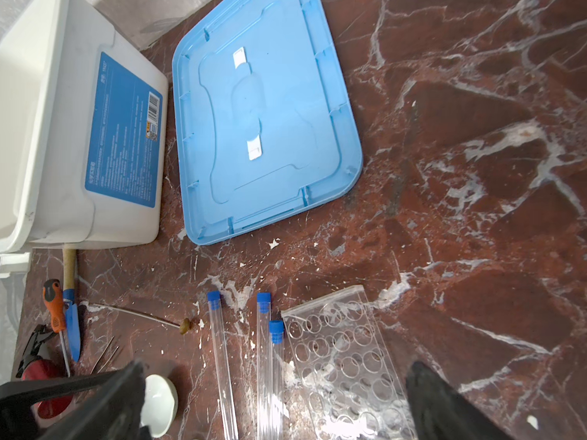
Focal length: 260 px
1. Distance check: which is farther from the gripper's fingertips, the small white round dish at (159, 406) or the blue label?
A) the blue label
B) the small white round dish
A
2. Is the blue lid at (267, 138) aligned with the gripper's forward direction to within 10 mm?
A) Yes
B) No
B
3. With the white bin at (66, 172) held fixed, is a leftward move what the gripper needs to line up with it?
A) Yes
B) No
A
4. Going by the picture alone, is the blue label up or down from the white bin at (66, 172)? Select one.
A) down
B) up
B
